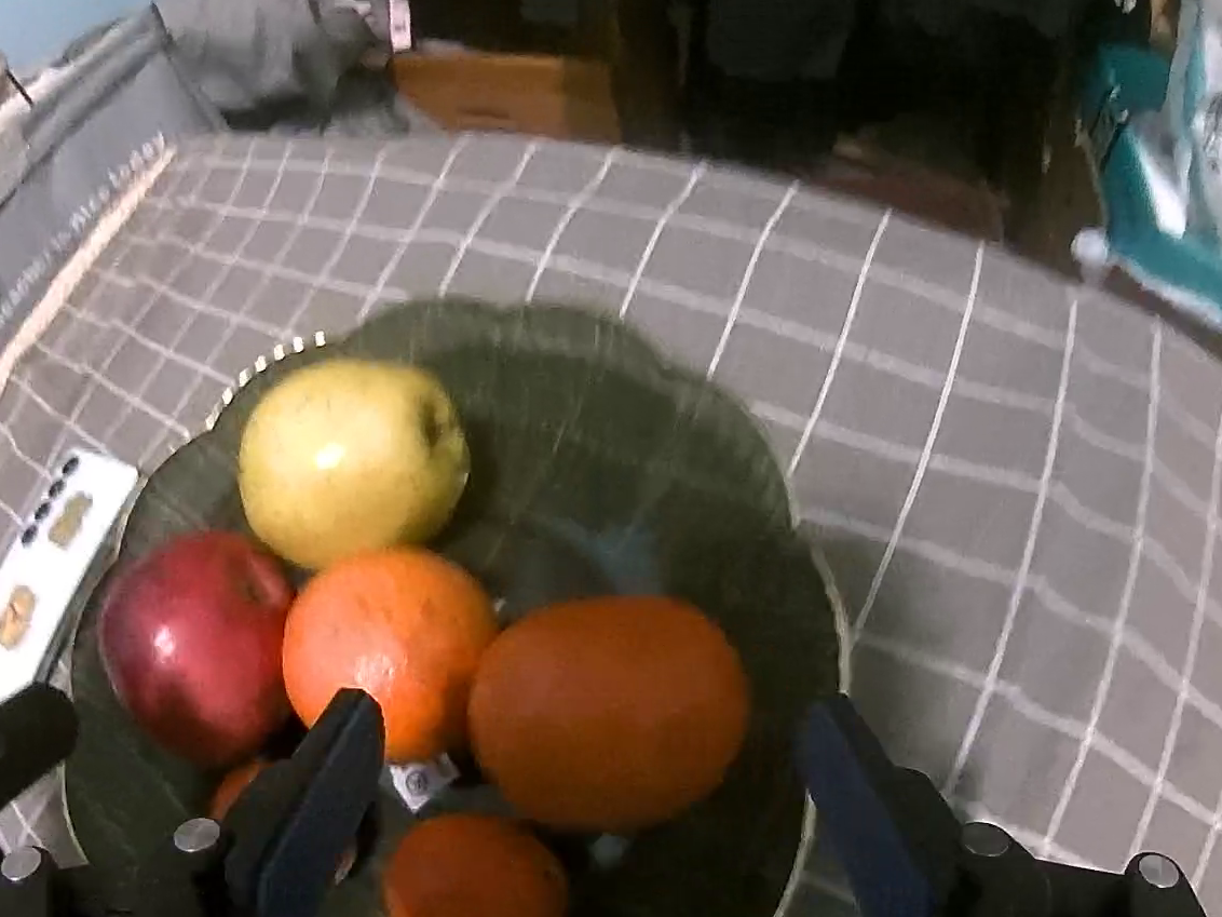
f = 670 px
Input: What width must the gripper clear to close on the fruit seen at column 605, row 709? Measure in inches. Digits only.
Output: 2.5
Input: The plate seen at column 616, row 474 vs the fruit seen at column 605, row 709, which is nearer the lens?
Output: fruit
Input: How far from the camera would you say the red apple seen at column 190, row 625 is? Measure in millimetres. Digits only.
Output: 159
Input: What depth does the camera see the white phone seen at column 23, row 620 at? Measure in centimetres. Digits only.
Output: 23.1
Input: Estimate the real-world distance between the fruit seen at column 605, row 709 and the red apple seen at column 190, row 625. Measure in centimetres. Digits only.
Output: 11.6
